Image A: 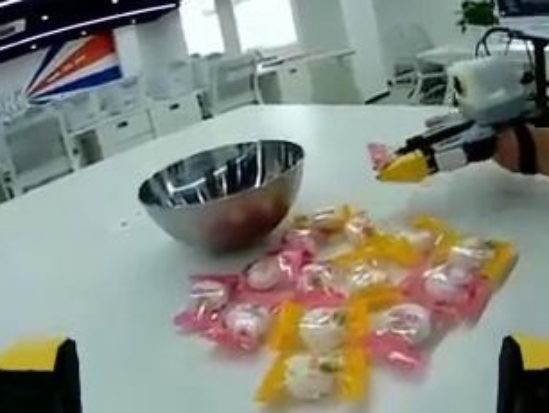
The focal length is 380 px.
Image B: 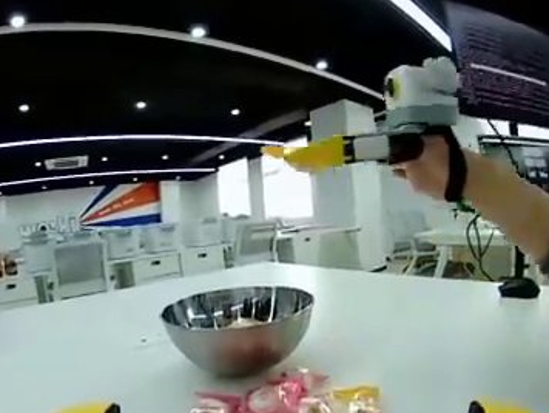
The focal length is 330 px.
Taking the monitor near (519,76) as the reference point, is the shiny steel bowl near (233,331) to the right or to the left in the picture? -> left
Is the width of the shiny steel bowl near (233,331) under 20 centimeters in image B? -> yes
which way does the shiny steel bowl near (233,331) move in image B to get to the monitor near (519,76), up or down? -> up
